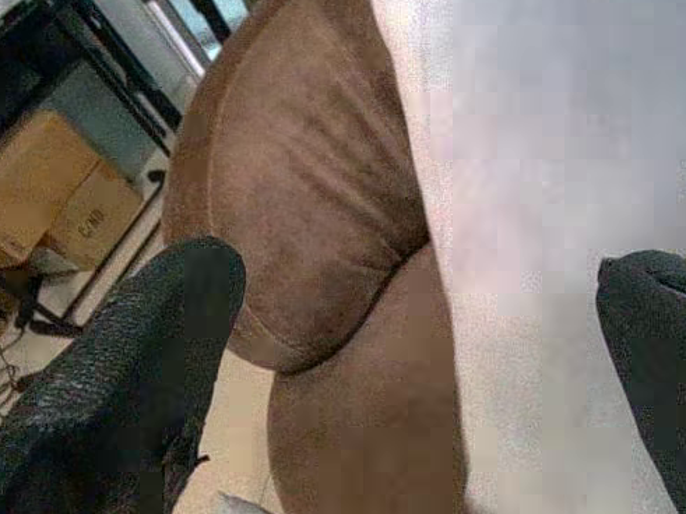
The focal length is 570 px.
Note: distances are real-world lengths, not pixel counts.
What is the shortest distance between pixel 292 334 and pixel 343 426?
0.116 metres

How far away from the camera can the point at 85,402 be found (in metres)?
0.061

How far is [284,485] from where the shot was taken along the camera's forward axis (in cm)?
62.4

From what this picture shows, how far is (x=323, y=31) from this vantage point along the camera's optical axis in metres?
0.632

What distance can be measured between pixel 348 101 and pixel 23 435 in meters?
0.617

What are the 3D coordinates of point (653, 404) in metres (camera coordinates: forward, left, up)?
(0.086, -0.047, -0.023)

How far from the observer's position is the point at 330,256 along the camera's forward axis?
66.0 centimetres

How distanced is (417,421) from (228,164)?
0.325 metres

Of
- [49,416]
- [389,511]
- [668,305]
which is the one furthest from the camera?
[389,511]

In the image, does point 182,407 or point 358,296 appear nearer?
point 182,407

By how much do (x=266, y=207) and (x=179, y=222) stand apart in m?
0.094

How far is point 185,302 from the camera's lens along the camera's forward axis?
75mm

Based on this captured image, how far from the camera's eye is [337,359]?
0.678 meters

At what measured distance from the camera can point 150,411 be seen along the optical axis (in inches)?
2.72

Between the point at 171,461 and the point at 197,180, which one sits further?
the point at 197,180

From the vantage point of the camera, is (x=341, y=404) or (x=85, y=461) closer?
(x=85, y=461)

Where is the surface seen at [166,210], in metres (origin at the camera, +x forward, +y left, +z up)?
(0.628, 0.192, 0.052)

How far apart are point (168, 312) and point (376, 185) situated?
614mm

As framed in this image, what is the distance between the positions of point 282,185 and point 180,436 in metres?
0.559

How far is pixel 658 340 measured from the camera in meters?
0.081

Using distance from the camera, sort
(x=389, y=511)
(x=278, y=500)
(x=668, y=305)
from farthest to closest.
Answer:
(x=278, y=500) > (x=389, y=511) > (x=668, y=305)

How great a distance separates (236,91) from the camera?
0.621m

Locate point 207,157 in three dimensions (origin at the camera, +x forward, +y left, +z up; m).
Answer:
(0.609, 0.144, 0.107)
